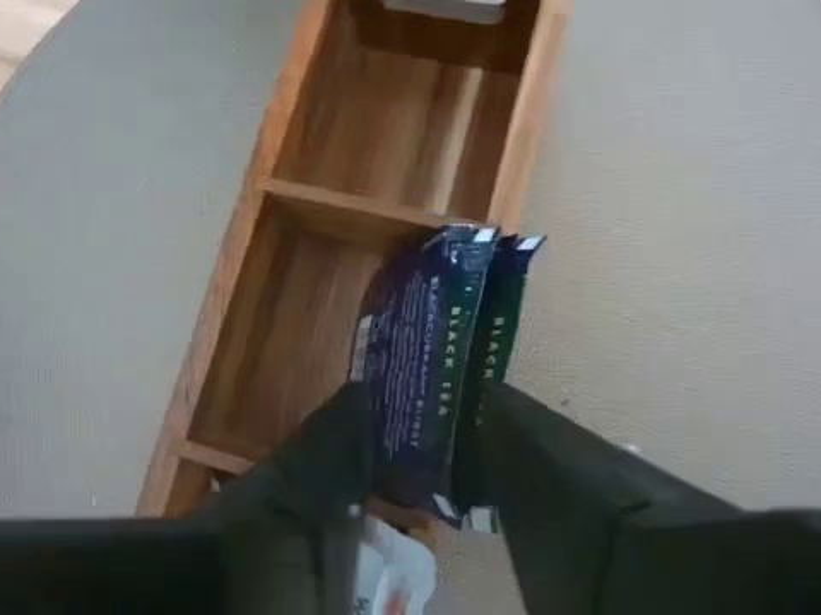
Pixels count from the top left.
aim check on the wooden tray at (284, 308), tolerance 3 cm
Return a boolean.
False
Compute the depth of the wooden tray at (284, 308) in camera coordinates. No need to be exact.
Roughly 19 cm
